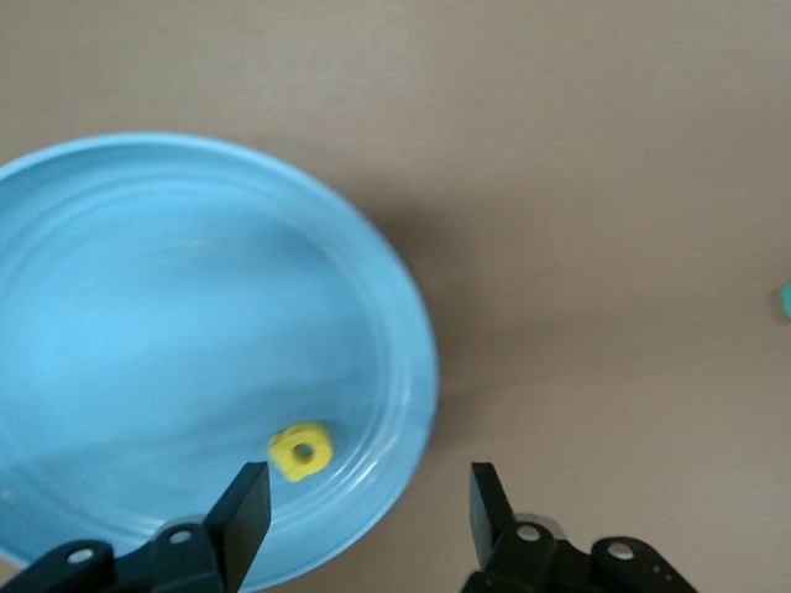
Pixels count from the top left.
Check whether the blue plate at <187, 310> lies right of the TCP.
Nope

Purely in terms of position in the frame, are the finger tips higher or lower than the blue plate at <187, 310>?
Lower

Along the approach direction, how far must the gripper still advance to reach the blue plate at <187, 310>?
3 cm

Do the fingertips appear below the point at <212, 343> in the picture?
Yep

